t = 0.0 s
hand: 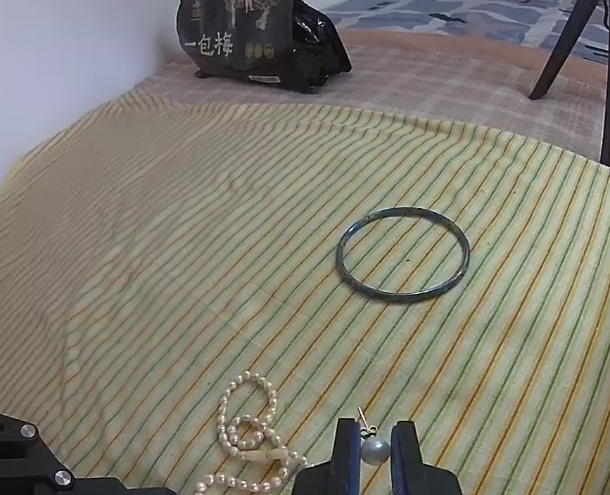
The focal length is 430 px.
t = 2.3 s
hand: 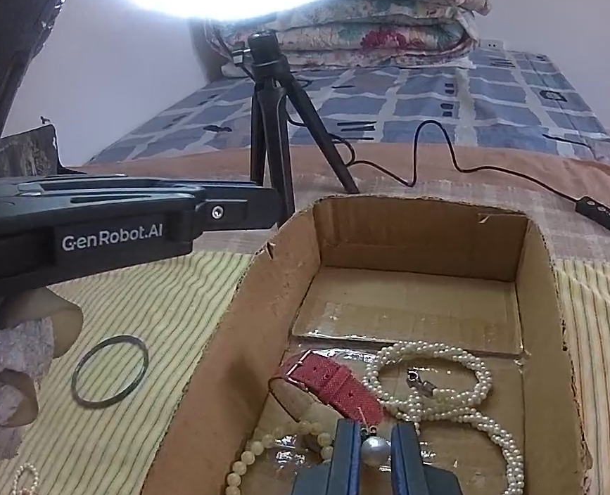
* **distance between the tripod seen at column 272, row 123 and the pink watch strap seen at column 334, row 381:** 10 inches
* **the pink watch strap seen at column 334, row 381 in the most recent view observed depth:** 7 inches
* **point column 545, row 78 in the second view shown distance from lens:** 37 inches
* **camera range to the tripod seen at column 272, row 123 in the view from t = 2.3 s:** 14 inches
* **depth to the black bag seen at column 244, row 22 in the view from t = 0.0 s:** 17 inches
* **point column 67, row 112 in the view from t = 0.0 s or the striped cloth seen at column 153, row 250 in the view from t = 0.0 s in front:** The striped cloth seen at column 153, row 250 in the view from t = 0.0 s
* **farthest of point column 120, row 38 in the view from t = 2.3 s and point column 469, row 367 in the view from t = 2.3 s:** Point column 120, row 38 in the view from t = 2.3 s
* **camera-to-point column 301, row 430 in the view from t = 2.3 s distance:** 9 inches
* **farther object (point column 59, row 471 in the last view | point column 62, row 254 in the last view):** Point column 59, row 471 in the last view
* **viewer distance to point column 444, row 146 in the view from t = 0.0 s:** 11 inches
